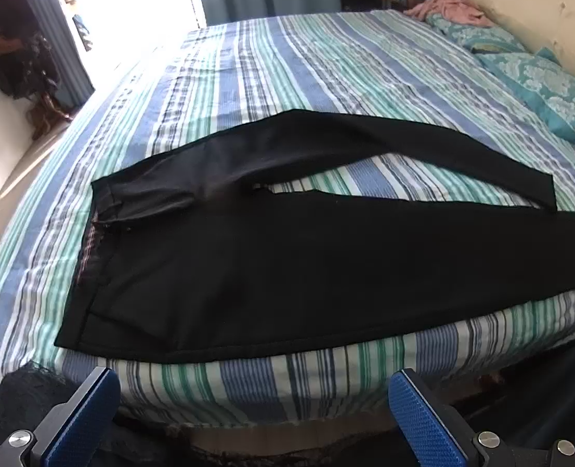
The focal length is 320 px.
1. Measure the straight-line distance from pixel [352, 138] to the striped bed at [258, 70]. Roughly is fine.
19 inches
2. Could you check if the striped bed at [258, 70] is closer to the camera than 20 inches? Answer yes or no.
no
3. From the camera's viewpoint, is pixel [500, 284] closer in than pixel [164, 19]? Answer yes or no.
yes
4. I'd like to know which is nearer the camera: pixel [352, 138] or pixel [274, 9].
pixel [352, 138]
5. Estimate the camera's range to pixel [22, 211]. Roughly is fine.
21 inches
6. From the camera, how far is pixel [116, 25]? Roughly is fine.
92 inches
7. Is it more than 40 inches from the camera to pixel [164, 93]? Answer yes or no.
no
